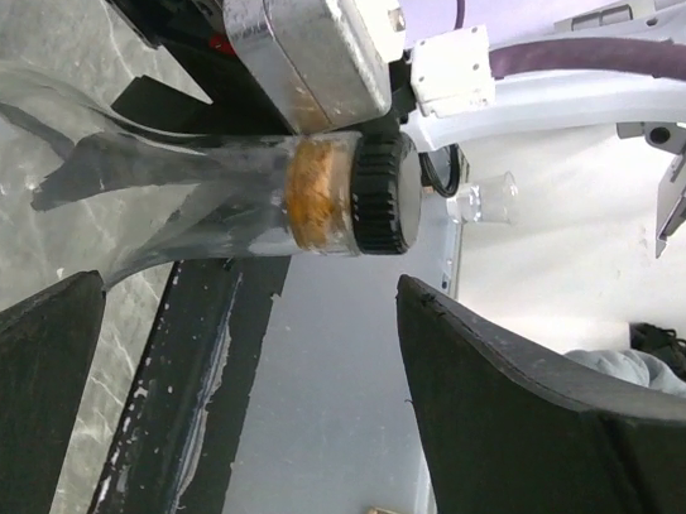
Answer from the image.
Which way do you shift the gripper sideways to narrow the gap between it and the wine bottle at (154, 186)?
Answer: Left
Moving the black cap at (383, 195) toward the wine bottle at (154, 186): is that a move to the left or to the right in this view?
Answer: Left
